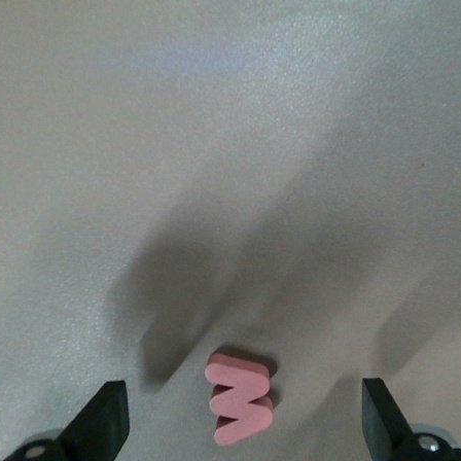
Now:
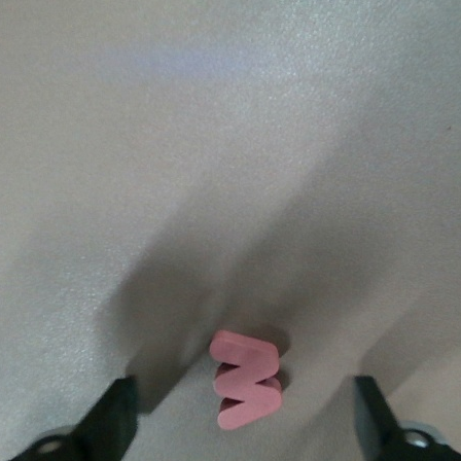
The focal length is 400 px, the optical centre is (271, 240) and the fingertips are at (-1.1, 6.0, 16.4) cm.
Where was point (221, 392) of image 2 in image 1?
[216, 410]
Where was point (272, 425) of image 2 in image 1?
[265, 439]
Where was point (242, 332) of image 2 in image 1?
[234, 354]
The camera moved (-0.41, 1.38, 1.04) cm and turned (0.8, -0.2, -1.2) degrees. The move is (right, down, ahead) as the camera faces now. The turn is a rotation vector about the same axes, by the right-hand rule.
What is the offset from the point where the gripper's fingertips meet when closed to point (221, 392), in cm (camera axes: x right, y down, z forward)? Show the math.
Same point in image 1: (216, 410)
Lens distortion: small, but the shift is too small to rely on once the turn is undone
Depth by eye ~ 14.7 cm
Right of the camera = (x - centre x) * depth / focal length = (221 - 271) * 14.7 / 400 = -1.8 cm
Down from the camera = (y - centre y) * depth / focal length = (392 - 240) * 14.7 / 400 = 5.6 cm
Offset = (right, down, depth) - fingertips = (-1.8, 5.6, 14.7) - (-1.1, 6.0, 16.4) = (-0.7, -0.4, -1.7) cm
Between the fingers? yes
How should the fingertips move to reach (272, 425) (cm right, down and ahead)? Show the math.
Same point in image 1: (265, 439)
Lens distortion: small
Without the rotation = (265, 439) rotated by (-0.8, 0.2, 1.2) degrees = (262, 446)
Shift in y = 446 - 425 = 21 px
Pixels from centre = 446 - 240 = 206 px
Depth = (focal length * move down - pixels from centre * move ahead) / shift = (400 * 1.38 - 206 * 1.04) / 21 = (552 - 214.24) / 21 = 337.76 / 21 = 16.1 cm
Right of the camera = (x - centre x) * depth / focal length = (272 - 271) * 16.1 / 400 = 0.0 cm
Down from the camera = (y - centre y) * depth / focal length = (425 - 240) * 16.1 / 400 = 7.4 cm
Offset = (right, down, depth) - fingertips = (0.0, 7.4, 16.1) - (-1.1, 6.0, 16.4) = (1.1, 1.4, -0.3) cm
Between the fingers? maybe
